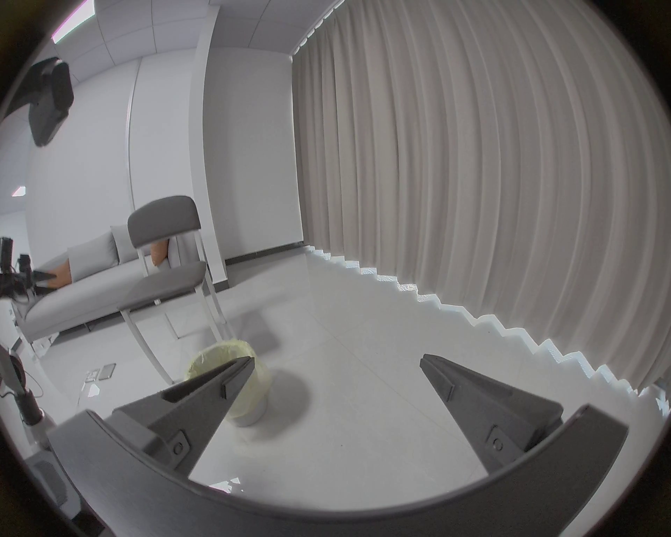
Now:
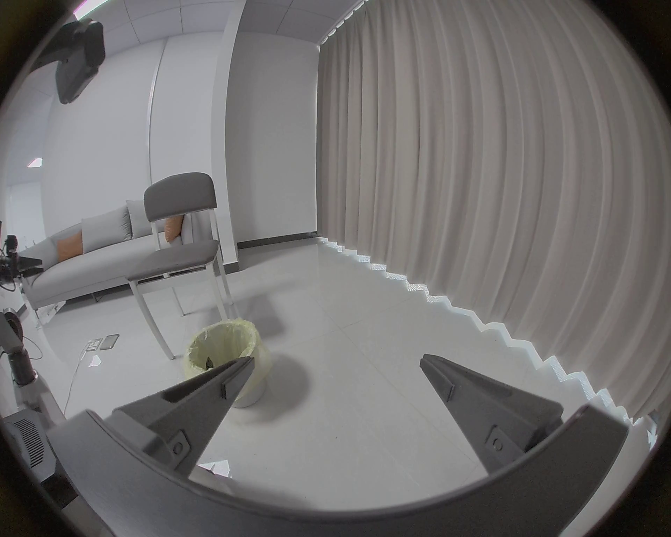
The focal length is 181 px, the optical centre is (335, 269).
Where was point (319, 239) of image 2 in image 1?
[306, 248]
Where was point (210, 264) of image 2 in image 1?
[199, 287]
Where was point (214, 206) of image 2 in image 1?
[198, 227]
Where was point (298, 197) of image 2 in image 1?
[282, 208]
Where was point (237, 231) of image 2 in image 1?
[224, 248]
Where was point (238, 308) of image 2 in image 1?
[232, 327]
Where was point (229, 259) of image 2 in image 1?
[218, 277]
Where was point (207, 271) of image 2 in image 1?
[196, 294]
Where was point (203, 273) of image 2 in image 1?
[193, 296]
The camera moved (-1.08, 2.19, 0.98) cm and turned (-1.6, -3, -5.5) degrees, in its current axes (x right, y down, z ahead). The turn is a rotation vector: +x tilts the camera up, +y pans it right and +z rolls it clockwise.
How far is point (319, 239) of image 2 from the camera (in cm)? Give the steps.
Same point in image 1: (306, 248)
Lens distortion: small
Without the rotation = (306, 248) rotated by (1.6, 3, 5.5) degrees = (318, 241)
Shift in y = 241 − 239 = 2 px, too small to triangulate
Depth by eye ≈ 250.5 cm
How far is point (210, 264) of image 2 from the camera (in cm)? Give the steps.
Same point in image 1: (199, 287)
Lens distortion: too large to triangulate
Depth by eye ≈ 61.4 cm
